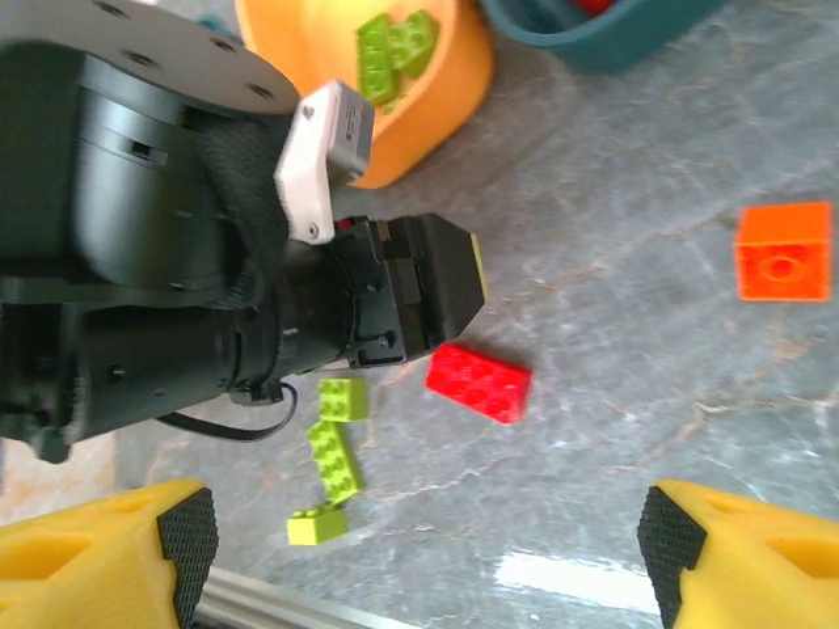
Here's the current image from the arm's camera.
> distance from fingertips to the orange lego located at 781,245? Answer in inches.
roughly 7.7 inches
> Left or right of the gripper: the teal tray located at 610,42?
Right.
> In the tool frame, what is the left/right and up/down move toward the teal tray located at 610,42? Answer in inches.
Go 3.5 inches right and 3.2 inches up.
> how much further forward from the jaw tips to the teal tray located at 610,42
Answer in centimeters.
The teal tray located at 610,42: 20.5 centimeters.
